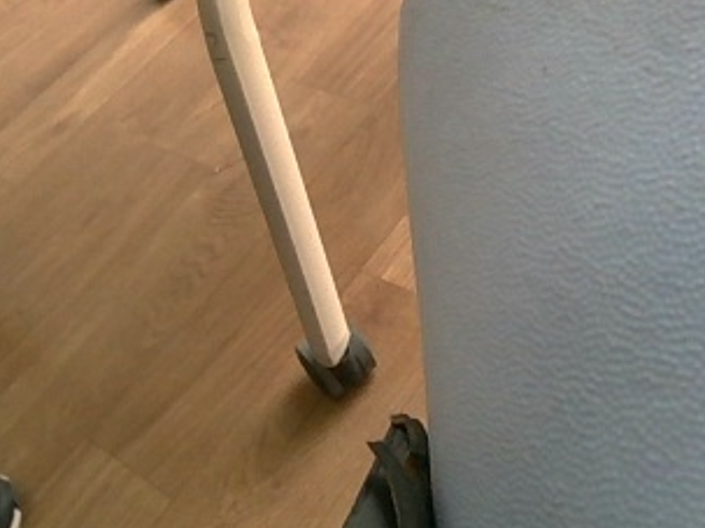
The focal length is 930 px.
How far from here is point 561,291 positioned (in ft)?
0.228

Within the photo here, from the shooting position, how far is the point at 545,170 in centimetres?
7.1

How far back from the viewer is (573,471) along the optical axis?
0.069 metres

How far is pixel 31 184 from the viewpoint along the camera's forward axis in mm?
1028

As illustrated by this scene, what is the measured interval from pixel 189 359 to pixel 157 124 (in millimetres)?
352

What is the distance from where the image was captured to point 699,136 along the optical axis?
6.3cm

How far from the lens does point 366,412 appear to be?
2.308ft

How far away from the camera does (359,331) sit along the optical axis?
0.746 meters

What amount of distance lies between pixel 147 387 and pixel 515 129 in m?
0.742

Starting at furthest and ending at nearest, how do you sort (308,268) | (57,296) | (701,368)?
(57,296) → (308,268) → (701,368)

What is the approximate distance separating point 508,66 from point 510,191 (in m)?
0.011

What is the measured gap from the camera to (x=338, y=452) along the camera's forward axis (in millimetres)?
690

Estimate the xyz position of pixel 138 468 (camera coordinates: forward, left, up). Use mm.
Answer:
(732, 168, -160)

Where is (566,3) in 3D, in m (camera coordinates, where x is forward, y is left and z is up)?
(0.072, -0.017, 0.020)

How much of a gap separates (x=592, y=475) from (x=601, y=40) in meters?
0.032

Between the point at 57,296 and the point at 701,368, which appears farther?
the point at 57,296

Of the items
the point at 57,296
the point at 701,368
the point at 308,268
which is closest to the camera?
the point at 701,368

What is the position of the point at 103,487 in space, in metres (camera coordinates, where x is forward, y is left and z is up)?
(0.731, 0.195, -0.175)

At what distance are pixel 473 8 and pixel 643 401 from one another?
3.7 centimetres

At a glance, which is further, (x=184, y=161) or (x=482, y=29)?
(x=184, y=161)

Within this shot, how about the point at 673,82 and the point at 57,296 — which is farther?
the point at 57,296

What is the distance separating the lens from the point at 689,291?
2.47 inches

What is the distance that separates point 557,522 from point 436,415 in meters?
0.017
